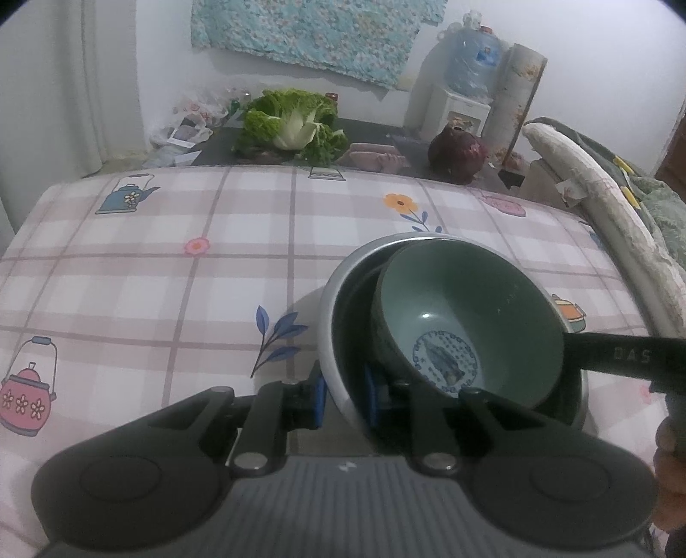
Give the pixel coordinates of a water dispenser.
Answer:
(467, 86)

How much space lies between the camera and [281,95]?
0.416 m

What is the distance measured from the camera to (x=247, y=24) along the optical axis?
1196mm

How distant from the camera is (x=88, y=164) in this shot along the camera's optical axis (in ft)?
3.394

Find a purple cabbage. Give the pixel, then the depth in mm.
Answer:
(457, 157), 449 mm

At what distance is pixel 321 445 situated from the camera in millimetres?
155

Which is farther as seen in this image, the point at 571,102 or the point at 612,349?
the point at 571,102

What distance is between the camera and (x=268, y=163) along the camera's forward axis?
43.5 centimetres

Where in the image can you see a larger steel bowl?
(343,283)

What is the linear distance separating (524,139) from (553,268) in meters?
1.884

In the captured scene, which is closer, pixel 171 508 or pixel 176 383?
pixel 171 508

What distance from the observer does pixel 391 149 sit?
537mm

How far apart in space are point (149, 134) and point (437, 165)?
1407 millimetres

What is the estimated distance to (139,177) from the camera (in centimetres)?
28.7

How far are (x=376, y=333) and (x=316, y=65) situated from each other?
1.816 meters

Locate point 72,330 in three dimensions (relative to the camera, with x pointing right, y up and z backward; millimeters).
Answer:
(-193, -27, -164)

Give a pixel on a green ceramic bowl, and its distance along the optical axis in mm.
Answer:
[467, 318], 205 mm

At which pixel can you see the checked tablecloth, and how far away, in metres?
(172,266), 0.216 metres

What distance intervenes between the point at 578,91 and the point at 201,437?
2436mm

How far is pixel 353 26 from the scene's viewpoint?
1279 millimetres

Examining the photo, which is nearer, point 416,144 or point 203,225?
point 203,225

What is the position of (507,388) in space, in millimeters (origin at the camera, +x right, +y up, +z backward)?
(98, -58, -169)
